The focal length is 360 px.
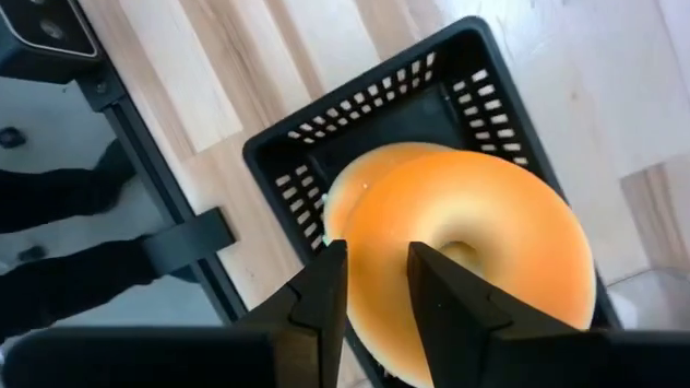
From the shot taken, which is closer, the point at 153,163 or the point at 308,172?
the point at 308,172

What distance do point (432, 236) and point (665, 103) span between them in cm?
16.7

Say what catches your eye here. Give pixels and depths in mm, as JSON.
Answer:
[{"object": "black slotted basket", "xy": [356, 118], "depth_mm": 182}, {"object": "orange donut", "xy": [476, 259], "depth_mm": 116}]

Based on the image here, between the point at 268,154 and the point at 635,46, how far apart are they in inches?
7.59

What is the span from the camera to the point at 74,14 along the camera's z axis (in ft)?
0.635

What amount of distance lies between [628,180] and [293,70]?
0.637ft

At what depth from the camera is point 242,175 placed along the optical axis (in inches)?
8.41

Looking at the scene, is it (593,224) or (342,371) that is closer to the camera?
(593,224)

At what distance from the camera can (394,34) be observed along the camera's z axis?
19.0 centimetres

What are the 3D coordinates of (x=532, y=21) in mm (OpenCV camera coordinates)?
(97, -89, 182)

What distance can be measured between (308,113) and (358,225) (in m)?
0.060

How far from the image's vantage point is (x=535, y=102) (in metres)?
0.189

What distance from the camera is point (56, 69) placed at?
7.14 inches

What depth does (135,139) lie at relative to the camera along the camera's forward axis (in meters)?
0.218

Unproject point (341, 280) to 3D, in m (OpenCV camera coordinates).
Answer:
(-0.001, 0.020, 0.083)

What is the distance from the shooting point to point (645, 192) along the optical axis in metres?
0.192

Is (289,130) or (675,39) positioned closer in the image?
(289,130)

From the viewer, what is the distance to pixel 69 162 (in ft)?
3.702
